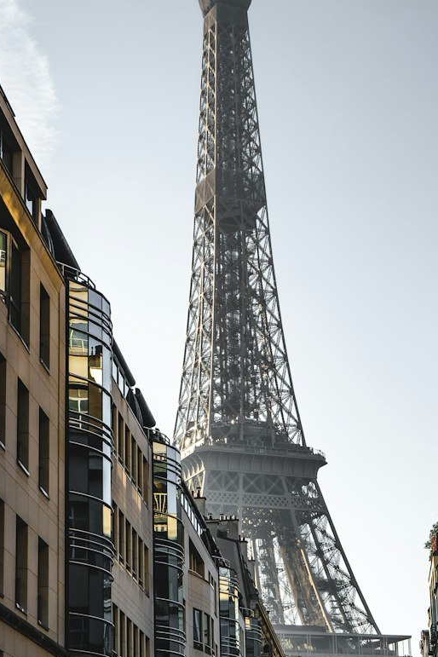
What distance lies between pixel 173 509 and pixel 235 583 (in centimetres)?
2111

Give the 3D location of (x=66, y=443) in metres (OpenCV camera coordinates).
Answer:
(-4.20, 3.17, 40.95)

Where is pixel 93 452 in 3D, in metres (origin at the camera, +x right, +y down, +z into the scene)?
(-3.52, 3.47, 41.71)

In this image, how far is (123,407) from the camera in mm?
48314

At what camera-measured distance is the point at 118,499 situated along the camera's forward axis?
46162 mm

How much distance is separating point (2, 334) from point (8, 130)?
5.69 meters

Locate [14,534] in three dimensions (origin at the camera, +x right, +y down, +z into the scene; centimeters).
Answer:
(-472, 476, 3432)

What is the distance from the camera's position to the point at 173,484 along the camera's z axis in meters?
56.3

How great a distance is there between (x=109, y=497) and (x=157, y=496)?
1345 centimetres

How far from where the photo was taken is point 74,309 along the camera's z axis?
42855 millimetres

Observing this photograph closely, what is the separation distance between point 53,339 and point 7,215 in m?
5.28

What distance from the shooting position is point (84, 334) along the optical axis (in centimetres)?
4313

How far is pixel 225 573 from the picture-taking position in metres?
73.9

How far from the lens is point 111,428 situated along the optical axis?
145 feet

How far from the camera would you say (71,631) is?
129 ft

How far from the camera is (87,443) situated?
41516 millimetres
